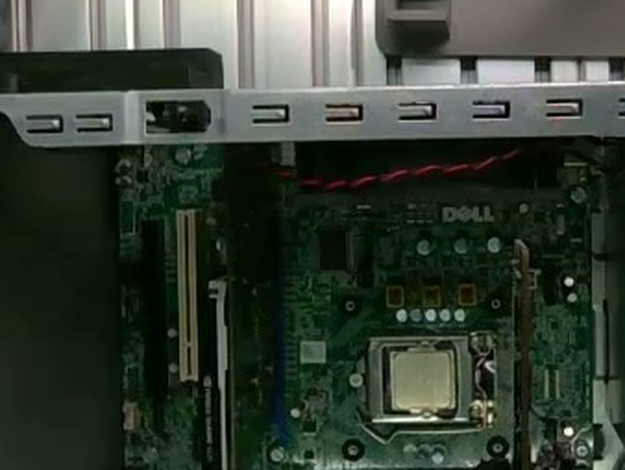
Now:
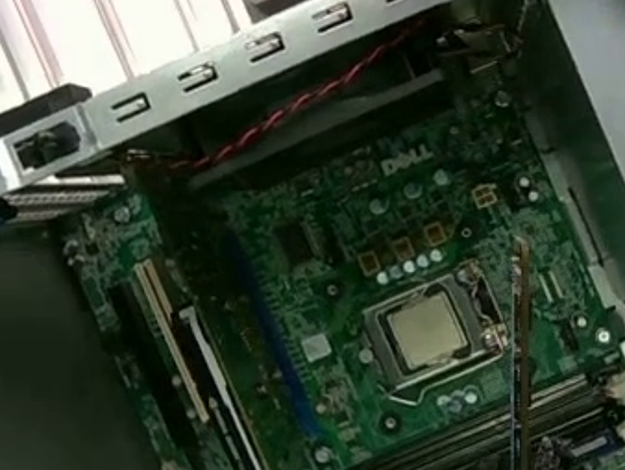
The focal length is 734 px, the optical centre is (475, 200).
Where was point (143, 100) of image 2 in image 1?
[284, 112]
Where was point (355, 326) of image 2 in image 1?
[357, 348]
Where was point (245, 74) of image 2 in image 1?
[388, 127]
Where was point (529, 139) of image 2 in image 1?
[588, 241]
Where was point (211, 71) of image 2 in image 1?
[358, 111]
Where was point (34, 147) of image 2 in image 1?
[166, 115]
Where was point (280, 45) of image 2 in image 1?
[431, 114]
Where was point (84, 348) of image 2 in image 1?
[98, 268]
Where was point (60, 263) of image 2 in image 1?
[108, 179]
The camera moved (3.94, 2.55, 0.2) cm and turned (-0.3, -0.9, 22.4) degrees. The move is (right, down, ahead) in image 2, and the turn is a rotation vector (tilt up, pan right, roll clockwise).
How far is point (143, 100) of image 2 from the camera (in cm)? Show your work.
Match in image 1: (284, 112)
Lens distortion: small
Corrected for the turn = (284, 112) rotated by (0.3, 0.9, -22.4) degrees = (276, 185)
Disparity in x = 276 - 143 = 133 px
Pixels from centre = 276 - 475 = -199 px
Depth = (focal length × move right - pixels from centre × move ahead) / disparity = (734 × 3.94 - (-199) × 0.2) / 133 = (2891.96 - (-39.8)) / 133 = 2931.76 / 133 = 22.0 cm
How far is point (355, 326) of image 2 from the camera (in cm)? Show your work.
Match in image 1: (357, 348)
Lens distortion: small
Corrected for the turn = (357, 348) rotated by (0.3, 0.9, -22.4) degrees = (433, 375)
Disparity in x = 433 - 355 = 78 px
Pixels from centre = 433 - 475 = -42 px
Depth = (focal length × move right - pixels from centre × move ahead) / disparity = (734 × 3.94 - (-42) × 0.2) / 78 = (2891.96 - (-8.4)) / 78 = 2900.36 / 78 = 37.2 cm
